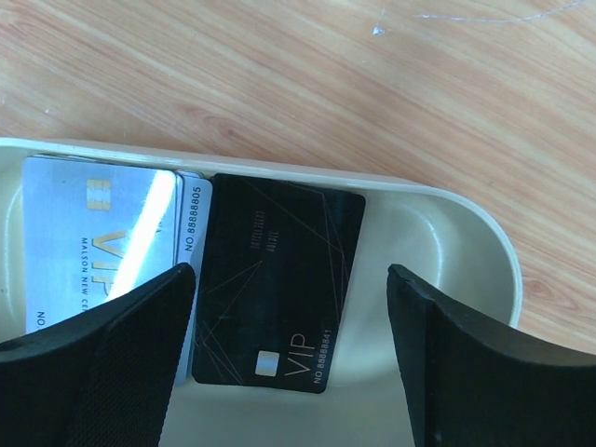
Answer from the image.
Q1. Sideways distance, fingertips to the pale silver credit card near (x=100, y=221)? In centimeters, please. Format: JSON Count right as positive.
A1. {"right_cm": -7.1}

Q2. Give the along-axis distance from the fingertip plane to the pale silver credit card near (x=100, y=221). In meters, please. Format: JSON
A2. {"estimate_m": 0.015}

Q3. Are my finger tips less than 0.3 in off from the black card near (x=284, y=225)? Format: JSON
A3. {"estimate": false}

